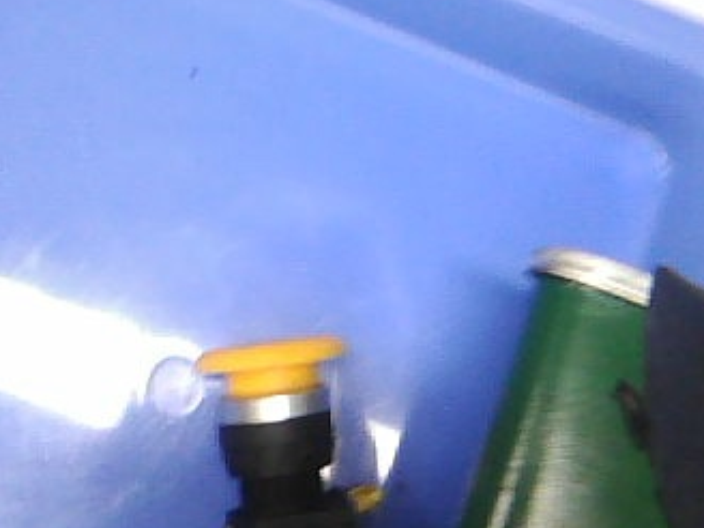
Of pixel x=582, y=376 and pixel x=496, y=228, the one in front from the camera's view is pixel x=582, y=376.
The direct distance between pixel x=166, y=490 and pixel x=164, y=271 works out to 2.2 inches.
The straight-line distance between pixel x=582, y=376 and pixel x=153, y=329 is 4.5 inches.
